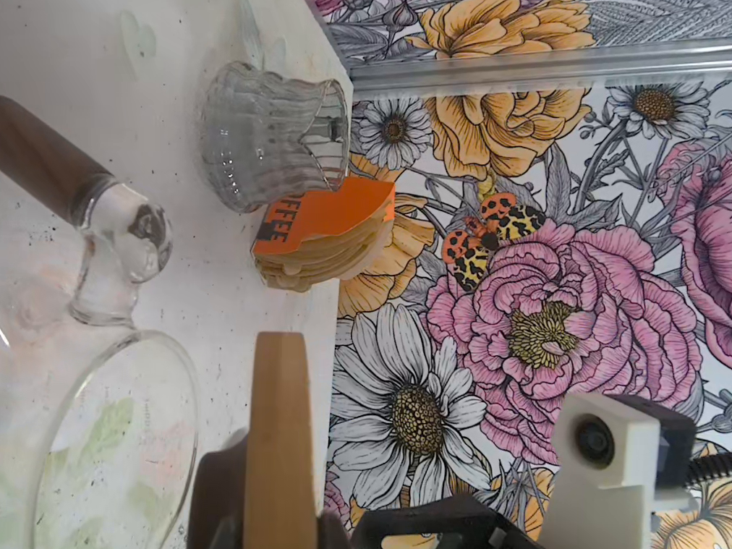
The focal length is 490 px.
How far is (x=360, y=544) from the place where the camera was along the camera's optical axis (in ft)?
0.717

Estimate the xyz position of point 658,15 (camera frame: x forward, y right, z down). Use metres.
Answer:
(0.677, 0.354, -0.302)

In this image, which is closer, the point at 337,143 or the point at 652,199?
the point at 337,143

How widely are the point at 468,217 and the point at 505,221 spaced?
0.178 feet

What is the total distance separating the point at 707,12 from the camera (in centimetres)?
67.4

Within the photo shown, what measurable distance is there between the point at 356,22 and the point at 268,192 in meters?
0.427

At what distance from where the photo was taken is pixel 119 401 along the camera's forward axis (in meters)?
0.278

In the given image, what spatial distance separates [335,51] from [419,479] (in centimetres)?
64.1

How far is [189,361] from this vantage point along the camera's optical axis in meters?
0.352

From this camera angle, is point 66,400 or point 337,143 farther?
point 337,143

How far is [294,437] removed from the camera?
92 millimetres

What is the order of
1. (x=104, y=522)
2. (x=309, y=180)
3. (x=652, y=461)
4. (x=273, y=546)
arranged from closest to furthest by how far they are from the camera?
1. (x=273, y=546)
2. (x=652, y=461)
3. (x=104, y=522)
4. (x=309, y=180)

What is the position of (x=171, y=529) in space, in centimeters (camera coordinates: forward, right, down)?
(34.3, -14.5, 17.6)

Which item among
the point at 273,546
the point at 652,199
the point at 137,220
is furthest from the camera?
the point at 652,199

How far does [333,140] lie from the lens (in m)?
0.387

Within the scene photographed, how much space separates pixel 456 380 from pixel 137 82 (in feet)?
2.150

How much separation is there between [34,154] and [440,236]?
0.716 m

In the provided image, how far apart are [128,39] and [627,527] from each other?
0.340m

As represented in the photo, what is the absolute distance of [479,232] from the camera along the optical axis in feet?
2.657

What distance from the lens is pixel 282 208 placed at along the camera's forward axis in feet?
1.572

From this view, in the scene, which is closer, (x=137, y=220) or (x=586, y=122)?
(x=137, y=220)

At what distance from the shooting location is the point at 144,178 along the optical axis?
0.288m

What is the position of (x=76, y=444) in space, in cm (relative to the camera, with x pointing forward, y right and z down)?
(24.6, -16.0, 8.8)
